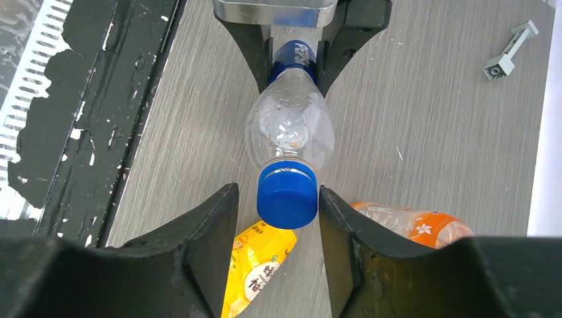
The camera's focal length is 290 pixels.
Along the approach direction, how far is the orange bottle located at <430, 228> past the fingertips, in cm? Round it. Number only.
4
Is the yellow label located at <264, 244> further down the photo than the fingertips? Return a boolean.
true
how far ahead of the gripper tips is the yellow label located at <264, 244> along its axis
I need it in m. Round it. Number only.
0.05
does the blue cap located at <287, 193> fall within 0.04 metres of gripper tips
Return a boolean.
true
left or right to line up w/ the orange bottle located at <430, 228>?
right
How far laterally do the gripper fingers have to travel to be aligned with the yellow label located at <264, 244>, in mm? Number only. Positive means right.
-19
